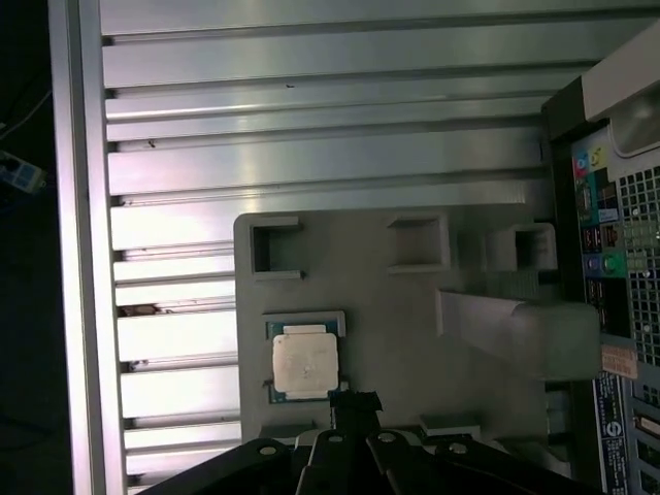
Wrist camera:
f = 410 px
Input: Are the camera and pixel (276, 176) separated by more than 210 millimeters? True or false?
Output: True
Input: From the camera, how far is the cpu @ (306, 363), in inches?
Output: The cpu @ (306, 363) sits about 10.7 inches away.
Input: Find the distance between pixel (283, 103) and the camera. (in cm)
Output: About 30.0 centimeters.
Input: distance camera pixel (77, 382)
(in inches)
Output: It's 11.2 inches away.
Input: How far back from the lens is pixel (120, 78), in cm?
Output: 29.6 centimeters from the camera.
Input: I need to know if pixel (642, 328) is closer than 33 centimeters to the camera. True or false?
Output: True
